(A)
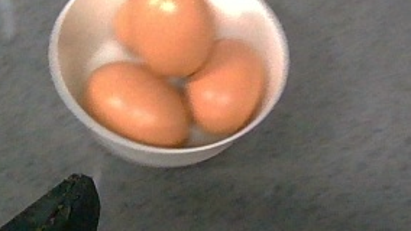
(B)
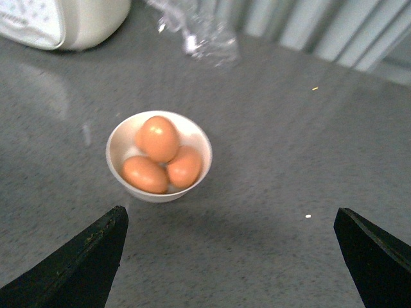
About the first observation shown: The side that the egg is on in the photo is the left.
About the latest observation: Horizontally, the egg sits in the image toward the left.
